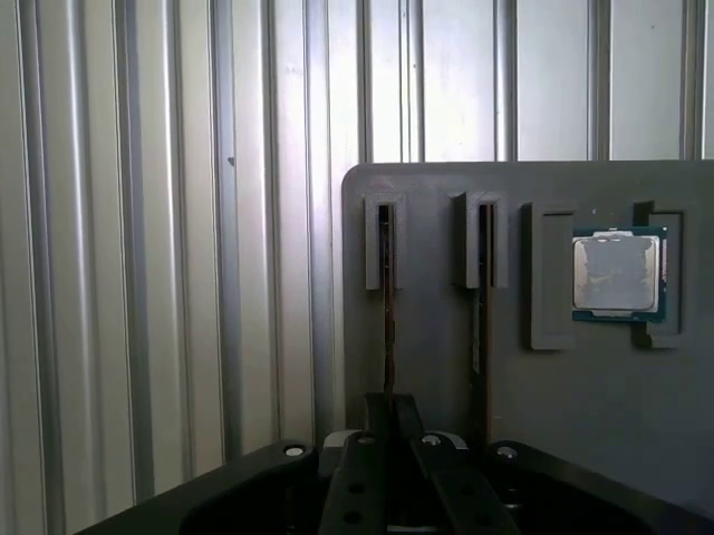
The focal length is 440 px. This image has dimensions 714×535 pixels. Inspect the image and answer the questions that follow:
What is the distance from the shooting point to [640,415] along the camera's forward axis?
18.3 centimetres

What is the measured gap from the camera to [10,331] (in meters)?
0.19

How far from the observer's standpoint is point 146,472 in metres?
0.19

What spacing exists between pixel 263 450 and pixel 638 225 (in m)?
0.16

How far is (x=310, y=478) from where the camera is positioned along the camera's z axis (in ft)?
0.34

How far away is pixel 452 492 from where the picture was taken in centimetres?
8.5

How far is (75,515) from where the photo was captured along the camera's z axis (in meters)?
0.19

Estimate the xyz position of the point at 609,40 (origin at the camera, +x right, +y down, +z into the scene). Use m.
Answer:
(0.105, -0.096, 0.182)

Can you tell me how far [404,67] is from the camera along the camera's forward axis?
18.3cm

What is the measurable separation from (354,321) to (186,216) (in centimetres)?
8.3

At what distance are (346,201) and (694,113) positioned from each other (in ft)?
0.49

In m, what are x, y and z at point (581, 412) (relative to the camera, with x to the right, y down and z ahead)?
(0.094, 0.059, 0.183)

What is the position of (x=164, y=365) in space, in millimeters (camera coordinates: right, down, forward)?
(-83, 40, 189)

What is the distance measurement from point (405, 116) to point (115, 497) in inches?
8.16

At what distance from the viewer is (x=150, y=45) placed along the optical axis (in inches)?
7.19

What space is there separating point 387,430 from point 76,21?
8.06 inches

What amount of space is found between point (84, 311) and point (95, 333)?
11mm

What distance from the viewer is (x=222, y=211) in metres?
0.19
